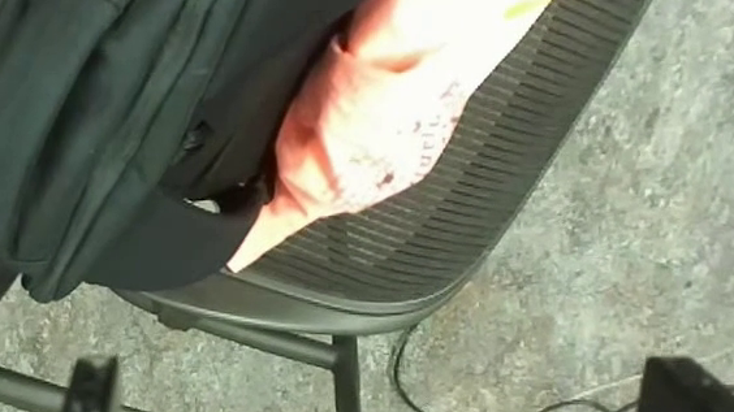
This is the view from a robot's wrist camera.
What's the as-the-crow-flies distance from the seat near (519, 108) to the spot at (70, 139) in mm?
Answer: roughly 574 millimeters
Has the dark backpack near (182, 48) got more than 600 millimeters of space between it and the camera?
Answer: Nope.
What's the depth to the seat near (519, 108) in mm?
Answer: Roughly 912 millimeters.
